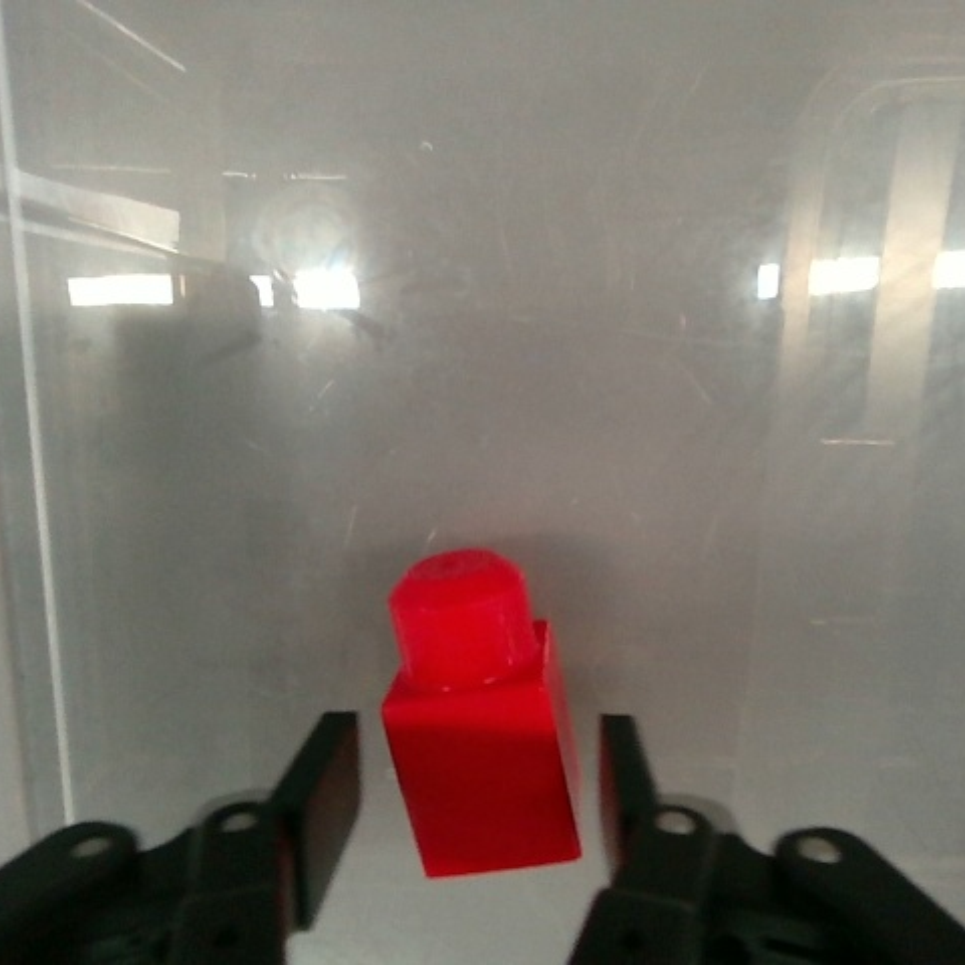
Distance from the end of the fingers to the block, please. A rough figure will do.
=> 3 centimetres
